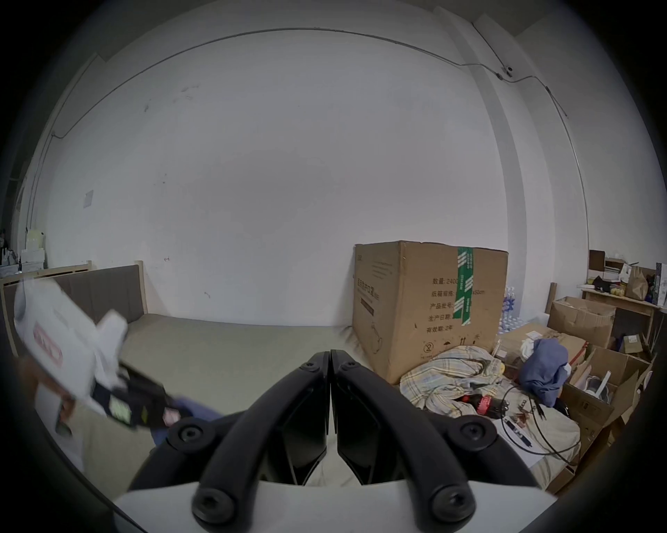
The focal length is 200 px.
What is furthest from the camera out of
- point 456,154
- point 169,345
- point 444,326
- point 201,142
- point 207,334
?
point 456,154

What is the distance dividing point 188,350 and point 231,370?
27.8 cm

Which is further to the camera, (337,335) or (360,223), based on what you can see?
(360,223)

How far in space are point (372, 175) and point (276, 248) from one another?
73.8cm

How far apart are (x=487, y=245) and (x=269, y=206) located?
64.66 inches

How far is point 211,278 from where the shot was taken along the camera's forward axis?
1077 mm

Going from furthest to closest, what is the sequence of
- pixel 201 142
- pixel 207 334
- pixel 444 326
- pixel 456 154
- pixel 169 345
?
pixel 456 154 > pixel 201 142 > pixel 207 334 > pixel 169 345 > pixel 444 326

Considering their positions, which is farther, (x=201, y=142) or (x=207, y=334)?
(x=201, y=142)

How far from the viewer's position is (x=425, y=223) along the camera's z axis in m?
1.199

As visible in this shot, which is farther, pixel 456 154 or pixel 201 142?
pixel 456 154

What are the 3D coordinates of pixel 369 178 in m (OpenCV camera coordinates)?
(0.223, -0.551, 1.131)

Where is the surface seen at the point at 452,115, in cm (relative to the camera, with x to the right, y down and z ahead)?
(100.1, -127.7, 113.0)

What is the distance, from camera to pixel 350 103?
1062 mm

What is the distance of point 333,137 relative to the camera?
1.081m

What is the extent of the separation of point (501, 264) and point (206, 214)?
1.560 m

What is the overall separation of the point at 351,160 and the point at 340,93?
0.586 m

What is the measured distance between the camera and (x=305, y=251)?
113.4 centimetres

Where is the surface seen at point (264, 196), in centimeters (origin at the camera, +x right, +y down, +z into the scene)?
(-40.7, -41.5, 107.6)

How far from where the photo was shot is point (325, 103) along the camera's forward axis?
1047 millimetres

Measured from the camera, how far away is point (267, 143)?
1.040 m

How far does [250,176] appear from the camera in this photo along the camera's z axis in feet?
3.450

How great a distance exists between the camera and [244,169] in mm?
1041

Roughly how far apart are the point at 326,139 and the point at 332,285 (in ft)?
3.016
